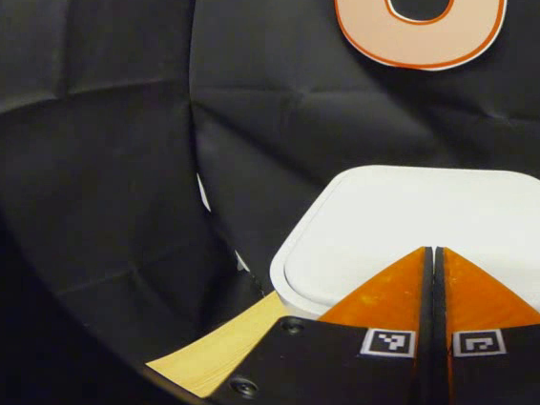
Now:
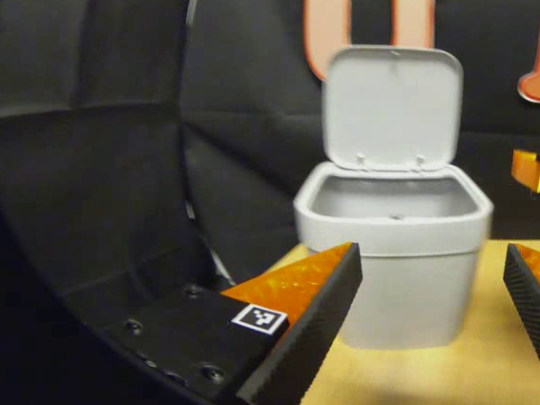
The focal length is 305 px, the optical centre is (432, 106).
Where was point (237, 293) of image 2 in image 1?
on the gripper
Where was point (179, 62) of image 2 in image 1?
[187, 34]
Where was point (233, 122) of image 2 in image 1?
[248, 103]
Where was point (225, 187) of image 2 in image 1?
[242, 178]
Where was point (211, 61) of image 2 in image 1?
[222, 30]
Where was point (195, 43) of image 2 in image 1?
[204, 10]
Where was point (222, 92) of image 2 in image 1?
[235, 67]
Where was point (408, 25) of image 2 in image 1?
out of view
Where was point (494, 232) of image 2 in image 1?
out of view
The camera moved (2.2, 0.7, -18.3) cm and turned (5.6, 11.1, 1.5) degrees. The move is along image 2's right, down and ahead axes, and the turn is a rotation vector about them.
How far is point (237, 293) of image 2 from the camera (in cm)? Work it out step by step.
In image 1: it moves with the camera, so can't triangulate
Estimated depth: about 7.5 cm
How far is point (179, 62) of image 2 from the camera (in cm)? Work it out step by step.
In image 1: (187, 34)
Lens distortion: too large to triangulate
Estimated depth: about 57.4 cm
